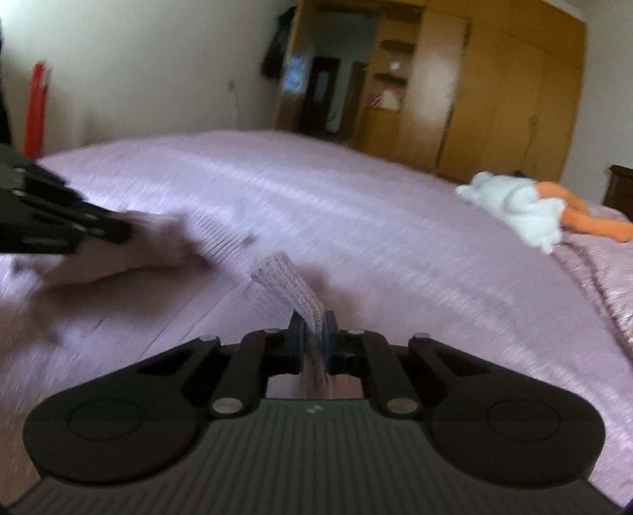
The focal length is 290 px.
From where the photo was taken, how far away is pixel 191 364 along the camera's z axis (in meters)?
0.071

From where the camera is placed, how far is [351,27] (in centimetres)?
283.1

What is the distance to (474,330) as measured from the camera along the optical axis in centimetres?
29.9

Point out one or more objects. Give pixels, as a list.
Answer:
- sweater [290, 287]

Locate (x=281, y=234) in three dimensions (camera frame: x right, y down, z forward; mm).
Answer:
(-47, -20, 417)

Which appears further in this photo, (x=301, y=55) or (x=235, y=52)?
(x=301, y=55)

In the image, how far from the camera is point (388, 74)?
253.4 centimetres

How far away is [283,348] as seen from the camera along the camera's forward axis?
0.096 meters

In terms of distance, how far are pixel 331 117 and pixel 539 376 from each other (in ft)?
11.593

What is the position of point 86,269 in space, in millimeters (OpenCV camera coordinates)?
(-202, 19, 202)

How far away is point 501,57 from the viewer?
1773mm

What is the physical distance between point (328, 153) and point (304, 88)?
233.8cm

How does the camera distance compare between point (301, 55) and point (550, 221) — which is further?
point (301, 55)

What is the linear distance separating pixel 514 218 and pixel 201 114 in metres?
2.247

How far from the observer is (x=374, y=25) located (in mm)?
2724

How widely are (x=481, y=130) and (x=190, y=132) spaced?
2435mm

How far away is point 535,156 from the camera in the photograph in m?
2.011

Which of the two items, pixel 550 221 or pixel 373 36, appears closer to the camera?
pixel 550 221
